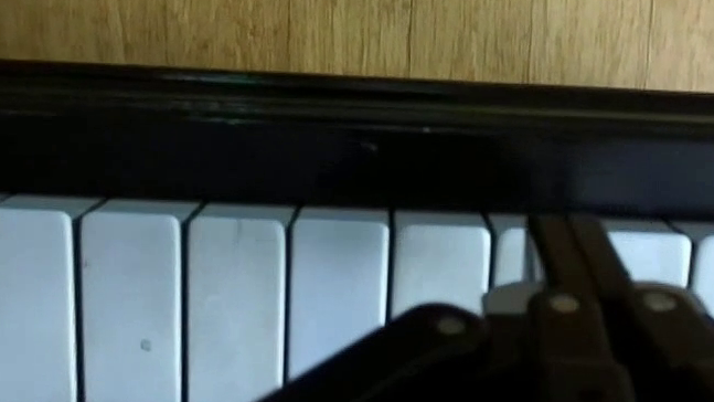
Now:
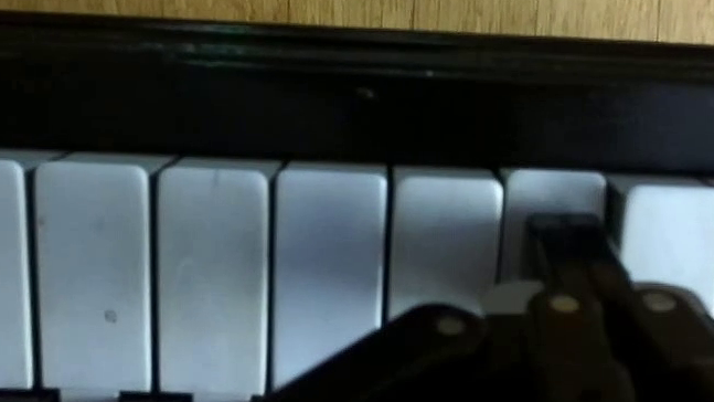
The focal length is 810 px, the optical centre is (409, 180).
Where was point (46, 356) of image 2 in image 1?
[89, 380]
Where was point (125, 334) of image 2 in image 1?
[158, 361]
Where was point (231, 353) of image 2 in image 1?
[251, 378]
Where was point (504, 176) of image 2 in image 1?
[493, 223]
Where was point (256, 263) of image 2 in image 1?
[274, 300]
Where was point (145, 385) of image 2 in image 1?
out of view
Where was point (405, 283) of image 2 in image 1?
hidden
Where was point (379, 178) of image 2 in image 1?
[382, 226]
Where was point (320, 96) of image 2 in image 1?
[330, 150]
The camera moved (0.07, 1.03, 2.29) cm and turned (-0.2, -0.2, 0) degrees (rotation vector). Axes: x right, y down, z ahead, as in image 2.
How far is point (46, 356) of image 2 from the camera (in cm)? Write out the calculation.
In image 1: (89, 380)
Lens distortion: small
With the camera's turn undone = (89, 380) rotated by (0.2, 0.2, 0) degrees = (93, 377)
Shift in x = 93 - 46 = 47 px
Pixels from centre = 93 - 409 = -316 px
Depth = (focal length × move right - pixels from centre × move ahead) / shift = (810 × 0.07 - (-316) × 2.29) / 47 = (56.7 - (-723.64)) / 47 = 780.34 / 47 = 16.6 cm
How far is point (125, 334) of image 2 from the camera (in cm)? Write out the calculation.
In image 1: (158, 361)
Lens distortion: small
With the camera's turn undone = (158, 361) rotated by (0.2, 0.2, 0) degrees = (161, 358)
Shift in x = 161 - 125 = 36 px
Pixels from centre = 161 - 409 = -248 px
Depth = (focal length × move right - pixels from centre × move ahead) / shift = (810 × 0.07 - (-248) × 2.29) / 36 = (56.7 - (-567.92)) / 36 = 624.62 / 36 = 17.4 cm
